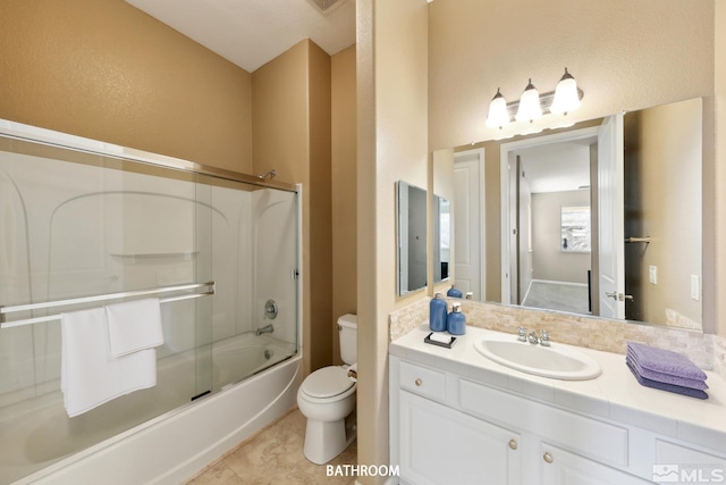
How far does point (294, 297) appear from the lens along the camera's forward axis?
2.31 m

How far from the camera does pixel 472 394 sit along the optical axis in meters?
1.14

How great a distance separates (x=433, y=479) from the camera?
1233mm

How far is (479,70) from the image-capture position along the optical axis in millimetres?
1574

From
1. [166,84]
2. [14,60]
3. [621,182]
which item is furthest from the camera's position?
[166,84]

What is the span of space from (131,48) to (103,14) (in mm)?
204

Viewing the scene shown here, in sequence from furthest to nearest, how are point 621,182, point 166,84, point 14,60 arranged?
point 166,84
point 14,60
point 621,182

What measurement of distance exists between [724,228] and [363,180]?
147 cm

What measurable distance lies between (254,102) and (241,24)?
2.20ft

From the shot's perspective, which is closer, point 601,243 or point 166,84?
point 601,243

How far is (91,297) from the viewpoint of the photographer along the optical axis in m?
1.50

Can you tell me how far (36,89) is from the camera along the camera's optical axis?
156cm

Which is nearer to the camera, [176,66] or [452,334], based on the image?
[452,334]

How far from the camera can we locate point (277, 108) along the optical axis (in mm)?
2453

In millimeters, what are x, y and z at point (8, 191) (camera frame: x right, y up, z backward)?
(-1905, 274, -1412)

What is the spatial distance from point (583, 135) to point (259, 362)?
260cm

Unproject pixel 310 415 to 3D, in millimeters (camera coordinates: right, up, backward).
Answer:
(-318, -1041, -1587)

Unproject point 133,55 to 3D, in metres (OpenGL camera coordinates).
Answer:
(-1.69, 1.37, -1.93)

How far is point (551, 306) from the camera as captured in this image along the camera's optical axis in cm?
143

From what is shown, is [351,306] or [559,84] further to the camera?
[351,306]

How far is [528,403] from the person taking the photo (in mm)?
1016

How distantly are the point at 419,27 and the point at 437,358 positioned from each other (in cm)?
193

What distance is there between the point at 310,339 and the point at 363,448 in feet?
3.31
